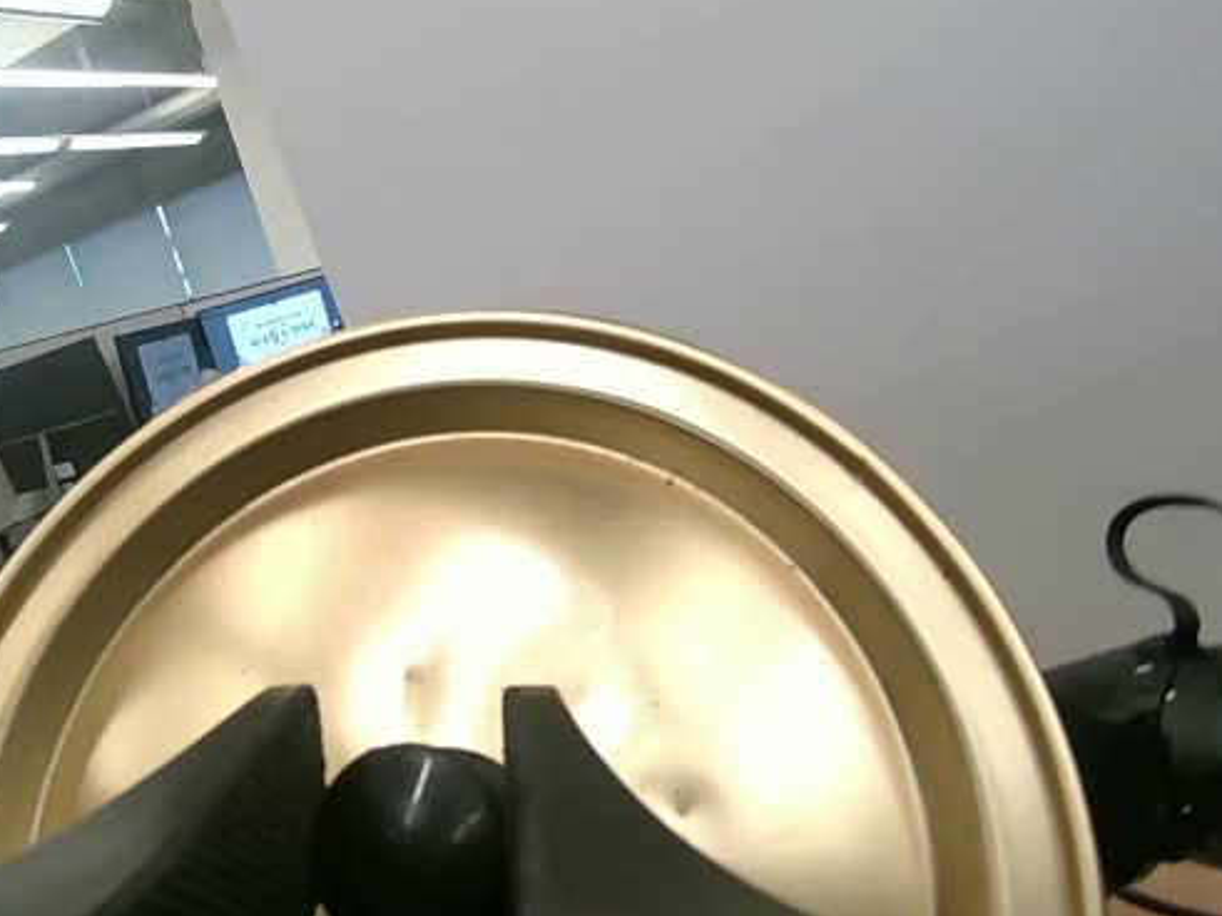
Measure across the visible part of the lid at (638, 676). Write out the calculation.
True size ≈ 15.6 cm
Edges: (1, 578), (1061, 742)
Size in the image = √((1061 − 1)² + (742 − 578)²) = 1073 px
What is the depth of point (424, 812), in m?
0.115
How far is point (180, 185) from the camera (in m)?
4.697
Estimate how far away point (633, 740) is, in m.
0.141
